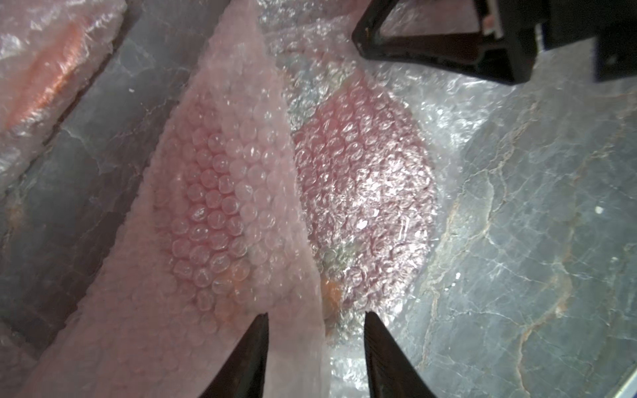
| camera depth of point [518, 225] (centimeters) | 14.6 |
| spatial distance point [121, 136] to point [518, 21] (centimeters) | 21.0 |
| point [509, 48] depth (centimeters) | 7.5 |
| distance from point [533, 278] to point [479, 156] (centimeters) | 8.2 |
| depth at point [121, 136] (centimeters) | 14.9 |
| distance camera to point [479, 156] (centimeters) | 14.7 |
| distance from camera to point [518, 21] (centimeters) | 7.0 |
| distance from camera to point [539, 184] (centimeters) | 14.7 |
